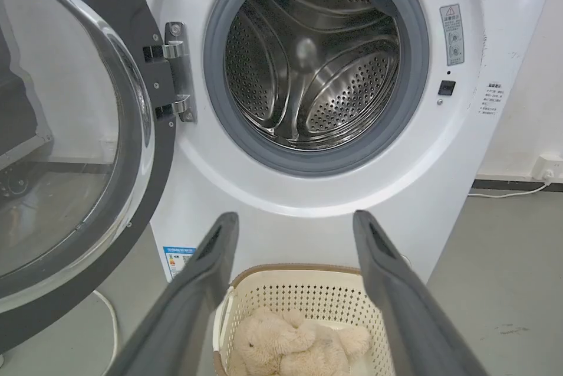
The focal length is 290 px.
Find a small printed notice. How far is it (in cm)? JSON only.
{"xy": [490, 108], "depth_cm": 44.1}
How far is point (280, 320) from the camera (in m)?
0.48
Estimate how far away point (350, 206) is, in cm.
55.1
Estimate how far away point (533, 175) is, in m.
1.12
